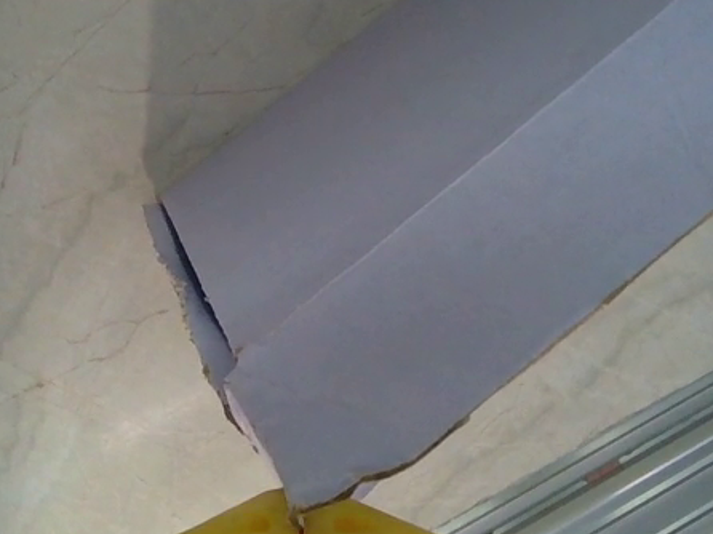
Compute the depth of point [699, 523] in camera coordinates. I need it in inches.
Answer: 13.6 inches
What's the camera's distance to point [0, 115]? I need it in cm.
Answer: 18.7 centimetres
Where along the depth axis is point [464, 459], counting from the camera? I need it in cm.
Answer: 28.2 centimetres
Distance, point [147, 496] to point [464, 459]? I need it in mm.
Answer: 137 millimetres
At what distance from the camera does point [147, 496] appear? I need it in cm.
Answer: 23.5 centimetres
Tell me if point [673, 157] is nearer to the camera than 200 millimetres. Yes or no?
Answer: yes
